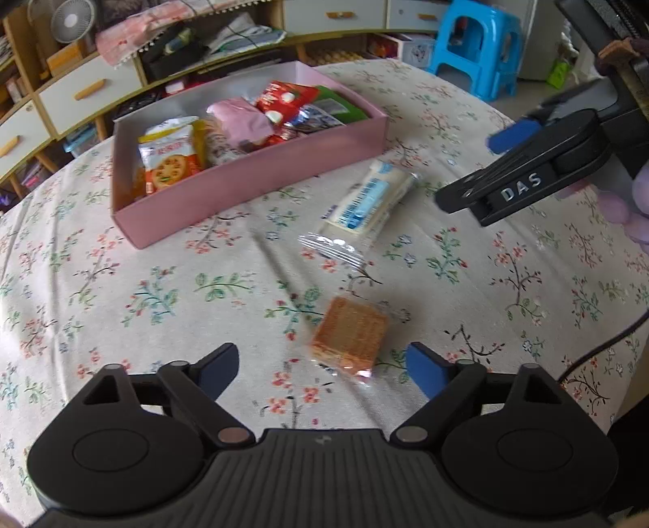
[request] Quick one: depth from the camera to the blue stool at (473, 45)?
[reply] 109cm
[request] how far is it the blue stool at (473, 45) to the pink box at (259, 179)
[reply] 166cm
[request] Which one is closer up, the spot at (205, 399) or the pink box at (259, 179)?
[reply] the spot at (205, 399)
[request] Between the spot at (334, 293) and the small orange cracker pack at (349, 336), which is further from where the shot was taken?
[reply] the spot at (334, 293)
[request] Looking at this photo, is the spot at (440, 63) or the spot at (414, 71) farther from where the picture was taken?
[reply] the spot at (440, 63)
